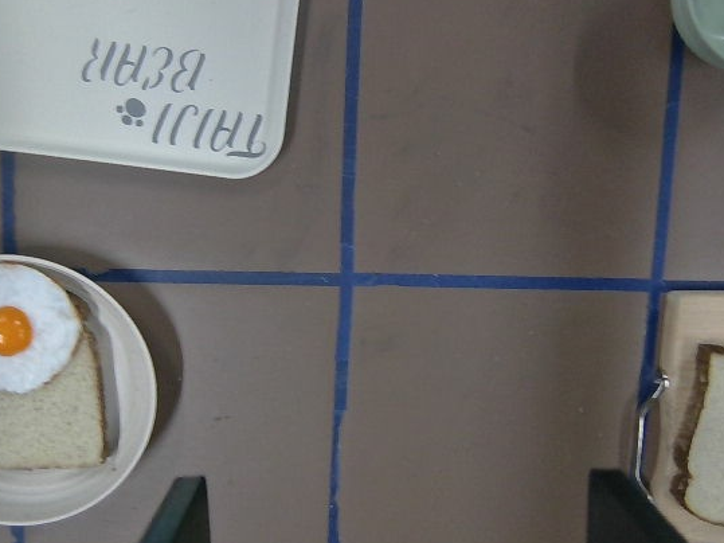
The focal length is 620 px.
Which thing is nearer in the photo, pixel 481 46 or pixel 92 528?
pixel 481 46

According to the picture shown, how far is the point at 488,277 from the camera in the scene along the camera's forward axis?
47.3 centimetres

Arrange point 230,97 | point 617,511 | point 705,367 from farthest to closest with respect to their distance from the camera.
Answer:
point 705,367, point 230,97, point 617,511

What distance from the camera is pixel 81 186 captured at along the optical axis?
17.54 inches

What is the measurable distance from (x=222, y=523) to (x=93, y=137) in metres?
0.309

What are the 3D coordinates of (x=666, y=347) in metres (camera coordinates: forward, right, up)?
(0.481, 0.234, -0.058)

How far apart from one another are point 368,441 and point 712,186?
12.87 inches

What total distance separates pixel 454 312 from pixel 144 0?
0.317 m

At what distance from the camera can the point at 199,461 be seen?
48.2 centimetres

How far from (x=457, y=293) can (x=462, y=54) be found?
17.6 centimetres

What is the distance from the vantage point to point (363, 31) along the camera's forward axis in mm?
440

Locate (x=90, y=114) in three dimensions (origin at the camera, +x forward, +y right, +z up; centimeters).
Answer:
(43.6, -19.3, 11.1)

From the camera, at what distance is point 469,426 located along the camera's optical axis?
490 millimetres

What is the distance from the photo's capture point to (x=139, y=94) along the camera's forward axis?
43.6 cm

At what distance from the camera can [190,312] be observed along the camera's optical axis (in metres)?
0.464

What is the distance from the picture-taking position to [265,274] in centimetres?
46.3

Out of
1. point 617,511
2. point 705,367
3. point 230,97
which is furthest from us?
point 705,367

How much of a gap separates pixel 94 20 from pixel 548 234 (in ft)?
1.187

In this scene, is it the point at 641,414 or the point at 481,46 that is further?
the point at 641,414

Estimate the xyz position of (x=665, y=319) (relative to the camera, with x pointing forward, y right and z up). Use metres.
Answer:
(0.481, 0.233, -0.037)

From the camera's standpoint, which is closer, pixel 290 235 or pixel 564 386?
pixel 290 235

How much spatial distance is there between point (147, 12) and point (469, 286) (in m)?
0.305

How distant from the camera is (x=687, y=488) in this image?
48.0cm
